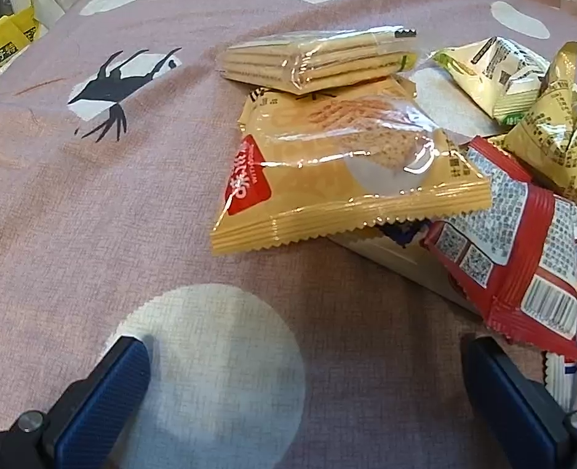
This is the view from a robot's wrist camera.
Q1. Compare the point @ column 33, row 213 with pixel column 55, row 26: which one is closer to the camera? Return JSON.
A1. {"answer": "point @ column 33, row 213"}

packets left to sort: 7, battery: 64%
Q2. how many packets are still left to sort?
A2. there are 7 packets left to sort.

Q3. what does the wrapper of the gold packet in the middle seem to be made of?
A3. shiny, thin plastic

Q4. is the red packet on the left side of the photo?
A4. no, it's on the right

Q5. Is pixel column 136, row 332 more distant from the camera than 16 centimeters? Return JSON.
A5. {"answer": false}

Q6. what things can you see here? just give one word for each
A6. packets, cloth, gripper

